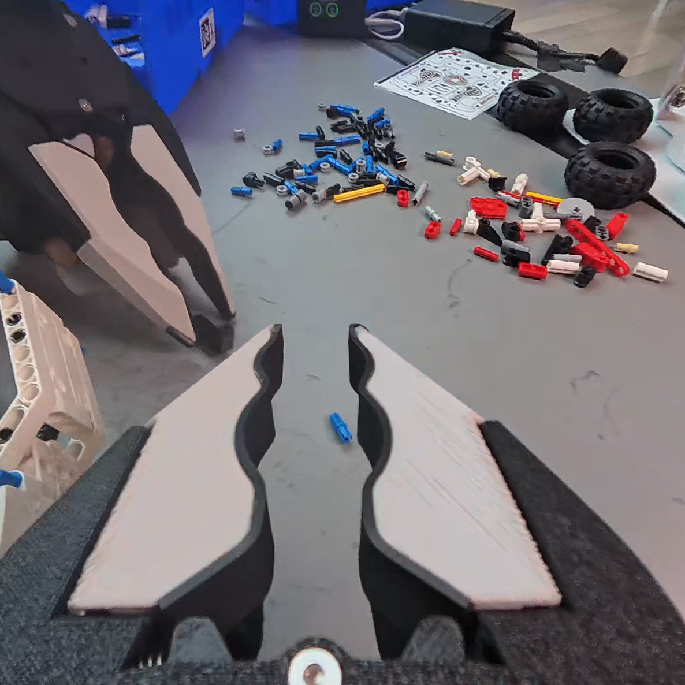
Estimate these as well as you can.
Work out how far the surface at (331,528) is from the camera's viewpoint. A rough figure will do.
approx. 18 centimeters
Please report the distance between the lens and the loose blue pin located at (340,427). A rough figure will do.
approx. 21 centimeters
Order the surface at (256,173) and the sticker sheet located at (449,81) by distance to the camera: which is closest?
the surface at (256,173)
